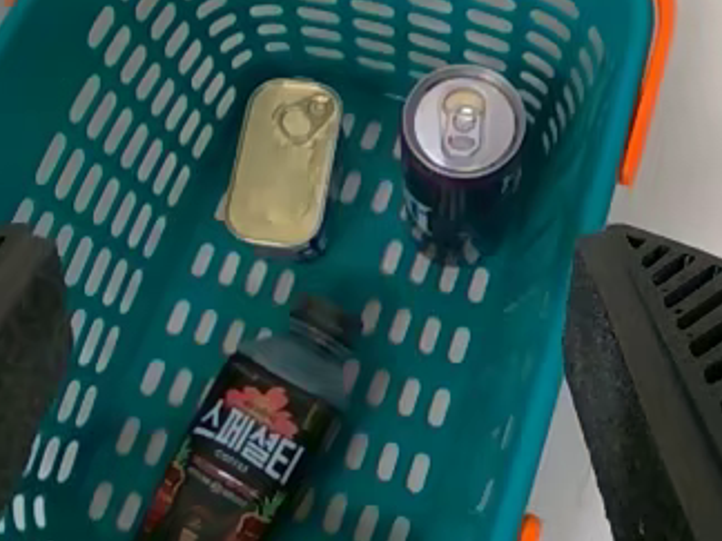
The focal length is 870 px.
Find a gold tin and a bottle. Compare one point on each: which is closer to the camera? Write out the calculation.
Gold tin: at (281, 172), depth ≈ 49.3 cm
Bottle: at (272, 406), depth ≈ 42.9 cm
Comparison: 42.9 < 49.3
Closer: bottle
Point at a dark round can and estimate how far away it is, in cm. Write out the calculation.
Location: (464, 123)
Edge pixels: (402, 161), (520, 161)
Size in the image = 520 - 402 = 118 px
True size ≈ 5.3 cm
Depth = focal length · true size / size in the image = 870 · 5.3 / 118 = 39.1 cm
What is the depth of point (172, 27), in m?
0.467
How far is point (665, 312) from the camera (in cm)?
9.8
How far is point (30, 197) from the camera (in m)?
0.396
